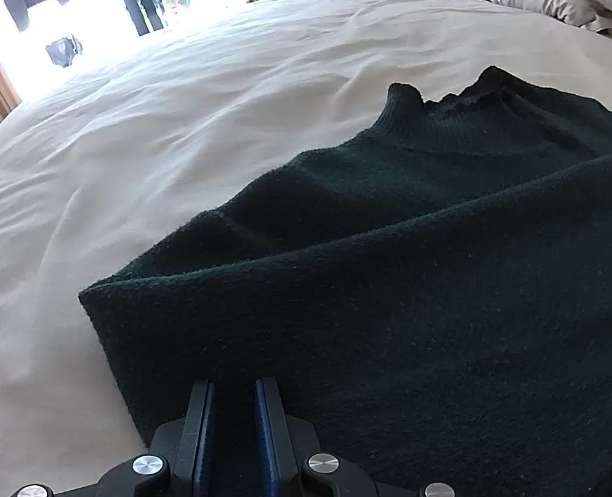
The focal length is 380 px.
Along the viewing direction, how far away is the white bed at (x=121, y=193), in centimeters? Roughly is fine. about 25 cm
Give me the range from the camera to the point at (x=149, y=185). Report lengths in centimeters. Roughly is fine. about 25 cm
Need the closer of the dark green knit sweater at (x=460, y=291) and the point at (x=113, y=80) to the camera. the dark green knit sweater at (x=460, y=291)
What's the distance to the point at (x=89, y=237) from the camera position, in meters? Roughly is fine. about 0.21 m
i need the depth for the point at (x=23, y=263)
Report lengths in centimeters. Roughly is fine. about 21 cm
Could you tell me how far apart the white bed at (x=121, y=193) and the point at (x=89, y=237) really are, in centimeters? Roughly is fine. about 5 cm
